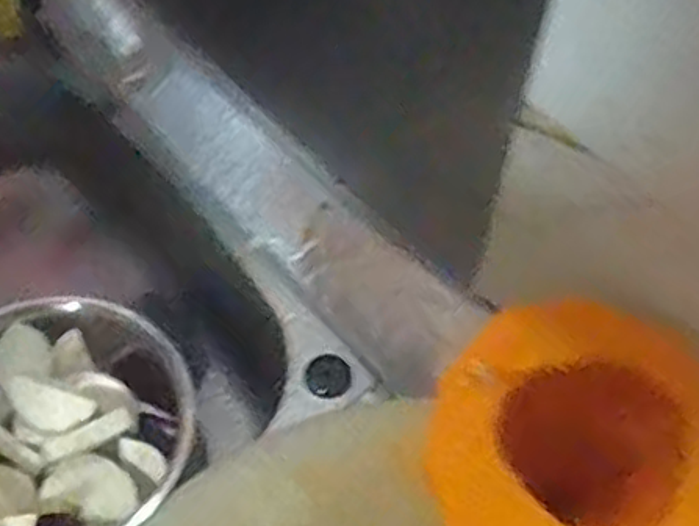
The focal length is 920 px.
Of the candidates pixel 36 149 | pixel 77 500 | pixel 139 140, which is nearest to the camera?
pixel 77 500

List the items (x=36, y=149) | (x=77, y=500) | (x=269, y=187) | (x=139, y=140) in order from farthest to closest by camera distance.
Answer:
(x=36, y=149) → (x=139, y=140) → (x=269, y=187) → (x=77, y=500)

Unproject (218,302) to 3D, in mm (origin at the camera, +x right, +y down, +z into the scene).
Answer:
(-115, 35, 800)

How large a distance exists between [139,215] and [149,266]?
0.190 feet

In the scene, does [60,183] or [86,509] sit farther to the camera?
[60,183]

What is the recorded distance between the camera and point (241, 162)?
819mm

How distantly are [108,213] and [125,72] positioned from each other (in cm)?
17.5

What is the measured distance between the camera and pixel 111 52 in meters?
0.933

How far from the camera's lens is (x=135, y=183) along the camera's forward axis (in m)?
1.003

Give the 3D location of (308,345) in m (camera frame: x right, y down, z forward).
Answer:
(-0.033, 0.066, 0.733)

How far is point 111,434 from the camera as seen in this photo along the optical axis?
75.6 centimetres

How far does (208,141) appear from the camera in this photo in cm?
83.7

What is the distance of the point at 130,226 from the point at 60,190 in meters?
0.086

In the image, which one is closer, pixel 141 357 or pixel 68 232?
pixel 141 357

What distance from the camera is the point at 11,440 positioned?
2.564 feet

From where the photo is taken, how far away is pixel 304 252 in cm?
76.7

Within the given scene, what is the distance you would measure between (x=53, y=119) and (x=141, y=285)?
20.1 centimetres

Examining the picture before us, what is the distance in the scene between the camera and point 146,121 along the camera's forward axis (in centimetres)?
88.3

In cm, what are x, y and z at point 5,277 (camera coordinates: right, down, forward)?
(-38.1, 1.6, 100.7)

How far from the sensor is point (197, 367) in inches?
31.51

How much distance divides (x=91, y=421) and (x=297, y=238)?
0.759 ft

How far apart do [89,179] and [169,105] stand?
18.8 cm

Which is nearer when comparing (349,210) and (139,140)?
(349,210)
